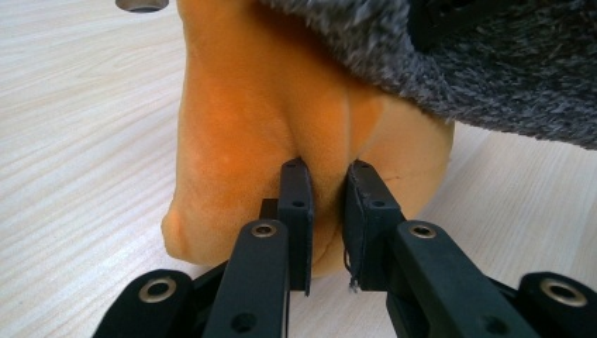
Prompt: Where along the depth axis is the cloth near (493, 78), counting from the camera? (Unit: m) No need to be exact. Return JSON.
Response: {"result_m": 0.10}

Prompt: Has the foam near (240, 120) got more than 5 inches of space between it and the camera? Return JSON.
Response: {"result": false}

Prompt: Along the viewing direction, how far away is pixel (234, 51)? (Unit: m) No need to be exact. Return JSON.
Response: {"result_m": 0.09}

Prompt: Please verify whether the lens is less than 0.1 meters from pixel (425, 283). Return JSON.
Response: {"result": true}

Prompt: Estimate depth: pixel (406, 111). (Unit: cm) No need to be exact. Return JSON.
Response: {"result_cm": 9}

